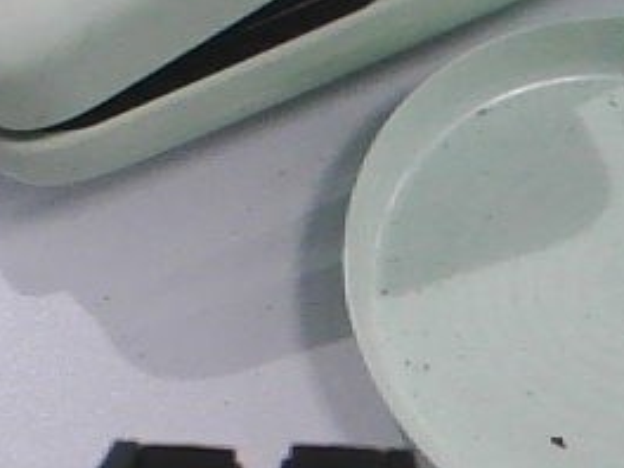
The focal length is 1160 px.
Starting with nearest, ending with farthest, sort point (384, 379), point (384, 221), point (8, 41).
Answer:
point (8, 41)
point (384, 379)
point (384, 221)

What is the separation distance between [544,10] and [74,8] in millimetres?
194

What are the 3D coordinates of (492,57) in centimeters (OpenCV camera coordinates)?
(6.0, -5.9, 39.3)

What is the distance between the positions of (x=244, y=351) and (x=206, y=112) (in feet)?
0.25

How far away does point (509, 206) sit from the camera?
38.4 cm

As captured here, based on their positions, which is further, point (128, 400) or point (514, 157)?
point (514, 157)

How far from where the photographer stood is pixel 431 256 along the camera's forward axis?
37.6 cm

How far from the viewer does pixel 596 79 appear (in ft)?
1.33

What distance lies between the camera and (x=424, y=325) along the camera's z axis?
0.36 metres

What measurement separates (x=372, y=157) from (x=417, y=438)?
0.09 meters

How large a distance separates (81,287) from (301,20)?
0.11 metres

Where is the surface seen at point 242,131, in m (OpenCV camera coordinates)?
(-0.024, -0.036, 0.401)

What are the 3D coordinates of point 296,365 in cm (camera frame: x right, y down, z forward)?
(-0.5, 4.1, 36.3)

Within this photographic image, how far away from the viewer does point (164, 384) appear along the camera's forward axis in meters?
0.36

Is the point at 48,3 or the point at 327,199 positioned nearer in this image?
the point at 48,3

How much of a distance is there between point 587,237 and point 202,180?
5.05 inches

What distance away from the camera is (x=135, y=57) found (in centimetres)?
31.0

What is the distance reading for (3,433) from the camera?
35.1cm

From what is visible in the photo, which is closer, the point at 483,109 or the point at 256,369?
the point at 256,369

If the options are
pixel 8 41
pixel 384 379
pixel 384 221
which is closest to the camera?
pixel 8 41

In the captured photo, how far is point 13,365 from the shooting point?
361 mm

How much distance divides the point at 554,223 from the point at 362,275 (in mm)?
67

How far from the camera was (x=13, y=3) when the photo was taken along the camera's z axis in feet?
0.97
